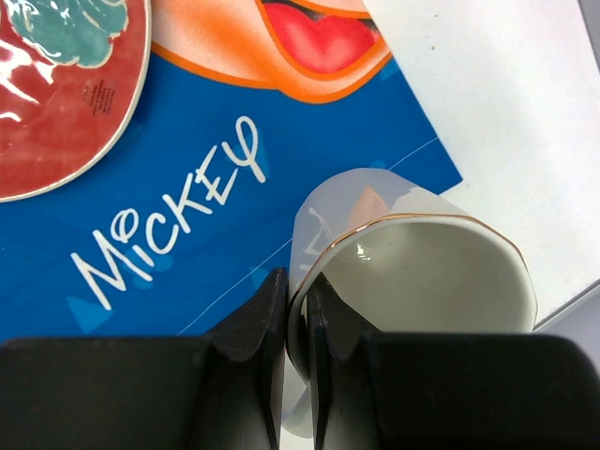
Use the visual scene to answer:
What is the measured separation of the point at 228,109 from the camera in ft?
0.802

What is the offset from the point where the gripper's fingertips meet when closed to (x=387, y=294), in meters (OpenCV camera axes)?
(0.048, 0.017, 0.045)

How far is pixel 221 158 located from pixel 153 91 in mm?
60

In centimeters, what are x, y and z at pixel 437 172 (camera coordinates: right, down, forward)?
(11.0, -4.0, 28.9)

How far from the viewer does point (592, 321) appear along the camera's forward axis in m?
0.400

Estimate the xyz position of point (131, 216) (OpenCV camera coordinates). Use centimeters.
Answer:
(-11.5, -0.5, 25.5)

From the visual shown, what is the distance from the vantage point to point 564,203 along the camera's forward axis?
0.329 metres

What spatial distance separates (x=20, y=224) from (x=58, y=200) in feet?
0.102

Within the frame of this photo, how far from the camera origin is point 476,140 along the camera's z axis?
29.0 cm

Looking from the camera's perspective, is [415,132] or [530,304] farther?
[415,132]

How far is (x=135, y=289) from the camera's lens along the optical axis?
0.275 m

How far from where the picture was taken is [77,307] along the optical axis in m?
0.272

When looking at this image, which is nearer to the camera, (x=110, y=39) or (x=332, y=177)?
(x=110, y=39)

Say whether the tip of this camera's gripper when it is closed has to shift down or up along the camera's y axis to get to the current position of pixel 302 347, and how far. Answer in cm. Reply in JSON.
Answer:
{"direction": "down", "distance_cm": 1.9}

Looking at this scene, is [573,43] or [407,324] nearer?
[407,324]

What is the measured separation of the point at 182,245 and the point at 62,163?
0.092 meters

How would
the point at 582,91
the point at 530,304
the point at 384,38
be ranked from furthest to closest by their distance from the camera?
1. the point at 582,91
2. the point at 384,38
3. the point at 530,304

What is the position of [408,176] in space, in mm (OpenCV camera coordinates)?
(86, -36, 286)

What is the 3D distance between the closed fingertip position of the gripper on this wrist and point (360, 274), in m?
0.074

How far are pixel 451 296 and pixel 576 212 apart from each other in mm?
262

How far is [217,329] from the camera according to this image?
0.280 feet

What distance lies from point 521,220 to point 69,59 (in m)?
0.362

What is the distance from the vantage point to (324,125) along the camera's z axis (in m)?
0.261

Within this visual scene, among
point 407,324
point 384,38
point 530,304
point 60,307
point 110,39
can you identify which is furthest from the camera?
point 60,307

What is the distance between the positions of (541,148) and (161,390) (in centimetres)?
35.5

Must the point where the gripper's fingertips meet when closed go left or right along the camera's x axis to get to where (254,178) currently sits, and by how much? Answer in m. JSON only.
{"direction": "left", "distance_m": 0.030}

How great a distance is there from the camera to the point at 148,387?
0.103 ft
